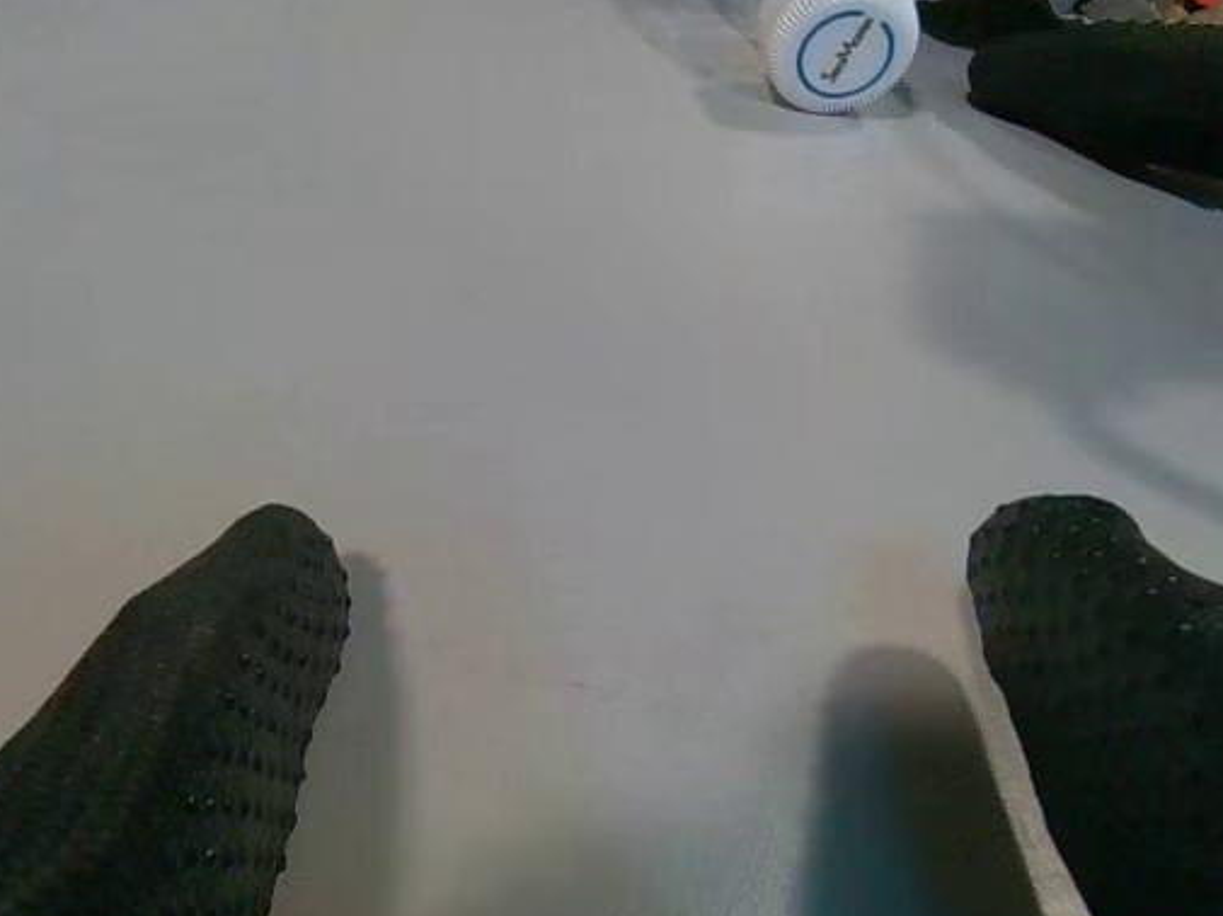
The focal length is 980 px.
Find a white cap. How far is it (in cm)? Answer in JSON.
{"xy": [836, 13], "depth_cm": 18.2}
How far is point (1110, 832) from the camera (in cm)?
7.2
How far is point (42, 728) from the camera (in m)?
0.063
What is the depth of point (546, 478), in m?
0.120
